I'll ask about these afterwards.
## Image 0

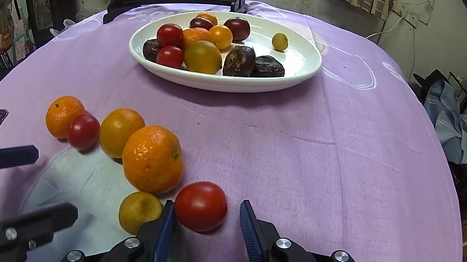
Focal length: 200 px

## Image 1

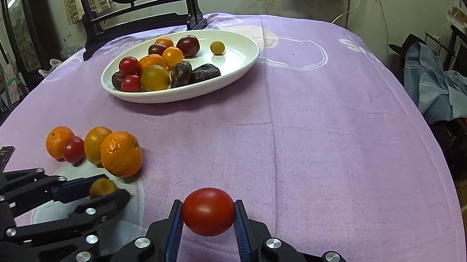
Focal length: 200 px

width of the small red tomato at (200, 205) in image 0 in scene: 3 cm
